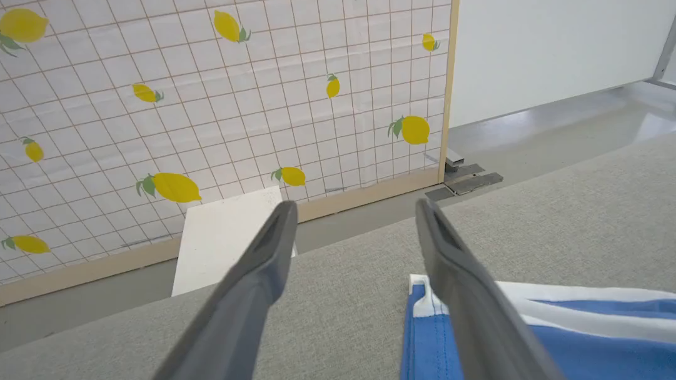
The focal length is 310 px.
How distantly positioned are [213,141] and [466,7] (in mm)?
753

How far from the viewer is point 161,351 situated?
0.222m

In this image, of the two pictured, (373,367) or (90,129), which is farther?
(90,129)

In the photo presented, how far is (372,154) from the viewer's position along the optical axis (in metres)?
0.789

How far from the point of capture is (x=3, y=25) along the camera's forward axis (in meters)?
0.455

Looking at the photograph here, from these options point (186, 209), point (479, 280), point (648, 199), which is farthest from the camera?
point (186, 209)

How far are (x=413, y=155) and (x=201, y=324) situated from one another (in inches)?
31.57

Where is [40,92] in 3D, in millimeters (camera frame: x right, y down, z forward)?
(-515, -170, 520)

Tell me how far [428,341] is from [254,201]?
1.943 ft

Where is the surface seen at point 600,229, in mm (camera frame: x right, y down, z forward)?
(225, 34, 254)

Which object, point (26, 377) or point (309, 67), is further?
point (309, 67)

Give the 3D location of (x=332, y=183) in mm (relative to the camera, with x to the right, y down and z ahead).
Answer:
(-16, -18, 802)

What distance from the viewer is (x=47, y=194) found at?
0.615 meters

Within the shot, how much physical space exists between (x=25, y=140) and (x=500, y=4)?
1168 millimetres

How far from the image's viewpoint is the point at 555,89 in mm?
1082

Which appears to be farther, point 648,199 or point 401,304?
point 648,199

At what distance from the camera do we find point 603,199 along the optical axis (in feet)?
0.941

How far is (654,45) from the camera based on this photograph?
3.647 feet

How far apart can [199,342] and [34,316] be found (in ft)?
3.204

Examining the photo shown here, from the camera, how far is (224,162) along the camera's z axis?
0.690m

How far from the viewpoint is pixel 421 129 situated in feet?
2.587

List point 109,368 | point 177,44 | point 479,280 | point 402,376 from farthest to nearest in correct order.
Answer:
1. point 177,44
2. point 109,368
3. point 402,376
4. point 479,280

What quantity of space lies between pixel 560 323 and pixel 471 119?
979 millimetres
